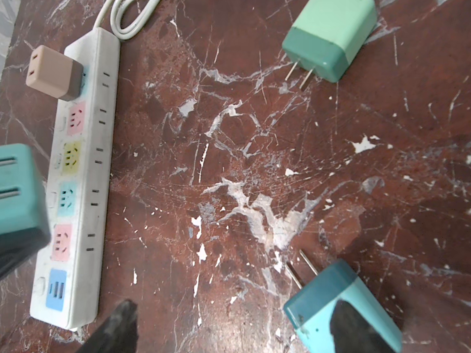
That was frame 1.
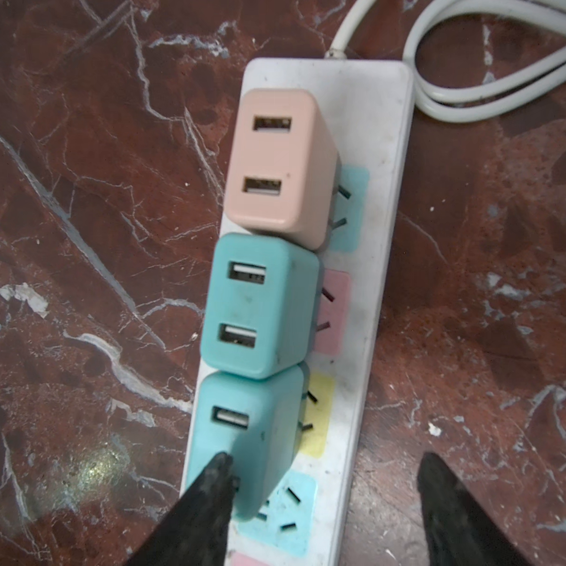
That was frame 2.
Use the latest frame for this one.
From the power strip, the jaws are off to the left as seen in the photo.
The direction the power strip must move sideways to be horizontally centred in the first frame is right.
